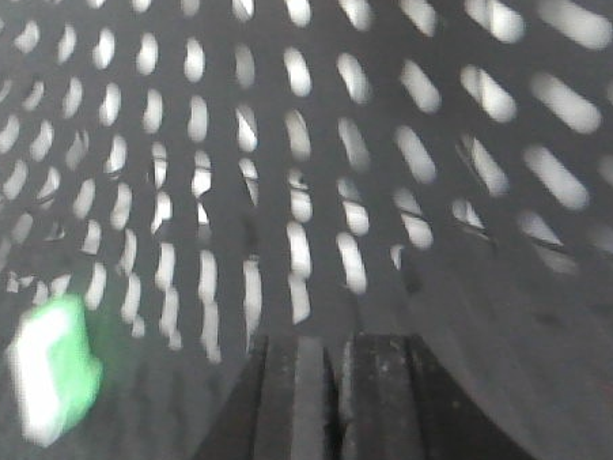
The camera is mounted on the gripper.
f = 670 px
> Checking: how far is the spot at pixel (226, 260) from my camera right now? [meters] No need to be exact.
That's 0.20 m.
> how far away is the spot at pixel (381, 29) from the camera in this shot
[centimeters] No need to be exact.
Depth: 16 cm.
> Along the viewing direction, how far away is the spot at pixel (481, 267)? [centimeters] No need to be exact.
I'd estimate 17 cm.
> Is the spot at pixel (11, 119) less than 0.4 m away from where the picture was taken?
Yes.
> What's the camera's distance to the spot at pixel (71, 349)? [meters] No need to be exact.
The depth is 0.24 m.
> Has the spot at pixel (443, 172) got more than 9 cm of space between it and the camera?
Yes.
